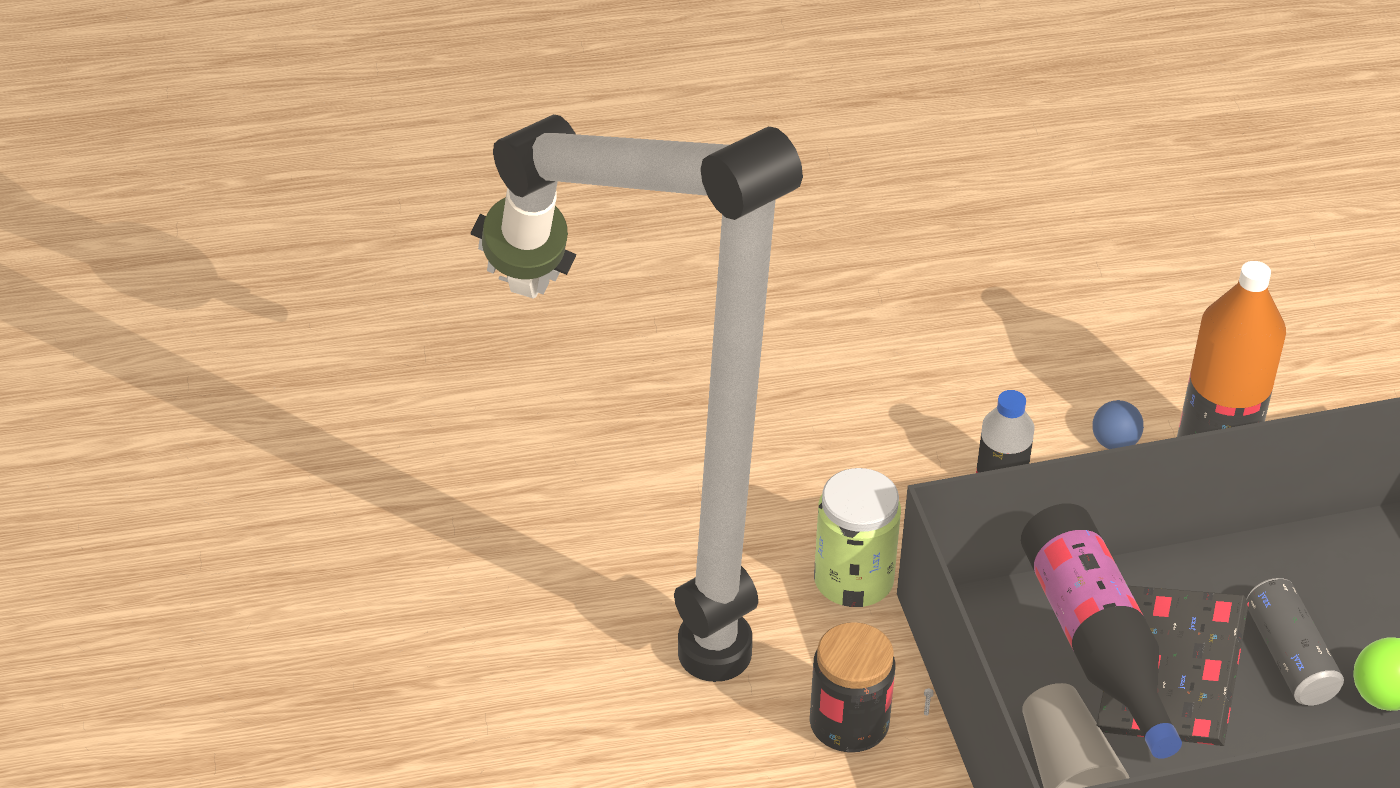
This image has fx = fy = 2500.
Operator: Can you tell me which is farther away, the cup at <1068, 740> or the surface at <755, 211>?
Options: the cup at <1068, 740> | the surface at <755, 211>
Robot: the cup at <1068, 740>
Operator: the camera and the jar at <852, 687> more than 4 m apart?
Options: Yes | No
Robot: No
Operator: Judging from the image, how far is the surface at <843, 743> from the jar at <852, 687>?
Options: 0.19 m | 0.09 m
Robot: 0.09 m
Operator: Does the bottle at <1006, 434> lie beyond 5 m of the camera?
Options: Yes | No
Robot: No
Operator: What is the depth value of the surface at <1163, 529>?
Options: 2.68 m | 5.66 m
Robot: 2.68 m
